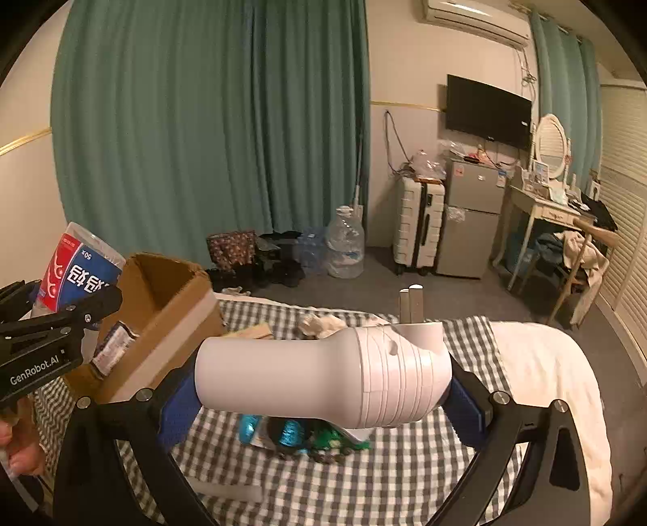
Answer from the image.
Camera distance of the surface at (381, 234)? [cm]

194.7 centimetres

